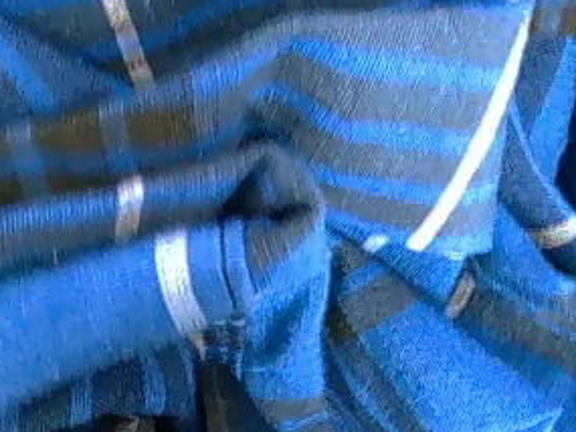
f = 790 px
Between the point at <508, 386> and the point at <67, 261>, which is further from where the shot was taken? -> The point at <508, 386>
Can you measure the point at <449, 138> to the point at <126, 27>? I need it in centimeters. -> 5.0 cm
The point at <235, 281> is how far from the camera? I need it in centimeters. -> 10.0 cm
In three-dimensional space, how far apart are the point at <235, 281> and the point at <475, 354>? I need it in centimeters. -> 4.8 cm
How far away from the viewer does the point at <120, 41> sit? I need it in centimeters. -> 12.0 cm
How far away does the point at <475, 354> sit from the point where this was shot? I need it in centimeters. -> 12.9 cm
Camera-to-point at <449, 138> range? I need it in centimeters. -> 11.9 cm
